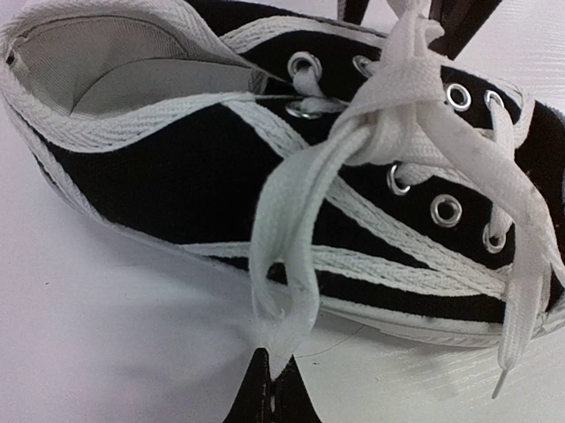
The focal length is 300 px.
<question>what depth is the point at (30, 352) at
Options: 12 cm | 7 cm</question>
<answer>12 cm</answer>
<question>Find the depth of the point at (500, 44).
Options: 46 cm | 13 cm | 24 cm | 86 cm</question>
<answer>13 cm</answer>
<question>Of the point at (398, 268) and the point at (380, 356), which one is farther from the camera?
Options: the point at (398, 268) | the point at (380, 356)</question>
<answer>the point at (380, 356)</answer>
<question>How much farther from the viewer is the point at (113, 263) than the point at (474, 153)?
Options: 14 cm | 7 cm</question>
<answer>7 cm</answer>
<question>Could you tell me how far apart the point at (380, 356) and the point at (500, 44) really are?
Options: 13 cm | 28 cm | 19 cm</question>
<answer>19 cm</answer>
<question>Need depth of the point at (528, 246) from the camera.
Options: 3 cm | 1 cm | 5 cm</question>
<answer>5 cm</answer>
